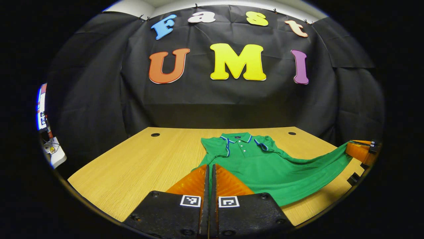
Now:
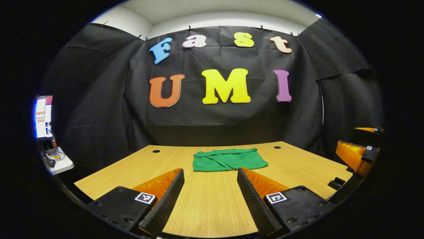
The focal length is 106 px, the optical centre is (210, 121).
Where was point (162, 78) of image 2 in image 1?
[164, 53]
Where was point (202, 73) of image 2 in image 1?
[211, 46]
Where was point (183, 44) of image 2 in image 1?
[189, 20]
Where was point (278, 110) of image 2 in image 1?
[294, 93]
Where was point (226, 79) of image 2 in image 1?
[238, 54]
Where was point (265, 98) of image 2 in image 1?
[282, 78]
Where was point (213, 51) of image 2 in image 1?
[223, 26]
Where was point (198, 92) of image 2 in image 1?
[206, 66]
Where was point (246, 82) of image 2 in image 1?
[261, 58]
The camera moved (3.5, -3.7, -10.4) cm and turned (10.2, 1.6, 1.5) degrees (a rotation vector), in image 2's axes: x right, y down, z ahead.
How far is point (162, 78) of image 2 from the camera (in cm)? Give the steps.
Same point in image 1: (164, 53)
Lens distortion: too large to triangulate
Depth ≈ 70.5 cm
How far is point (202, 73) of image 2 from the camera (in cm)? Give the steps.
Same point in image 1: (211, 46)
Lens distortion: too large to triangulate
Depth ≈ 69.2 cm
